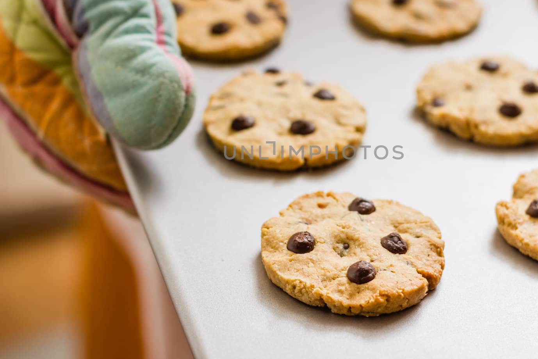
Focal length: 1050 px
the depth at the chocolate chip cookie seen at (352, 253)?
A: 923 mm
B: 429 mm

B

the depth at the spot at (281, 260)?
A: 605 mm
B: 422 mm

B

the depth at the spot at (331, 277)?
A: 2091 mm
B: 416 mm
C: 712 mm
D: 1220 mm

B

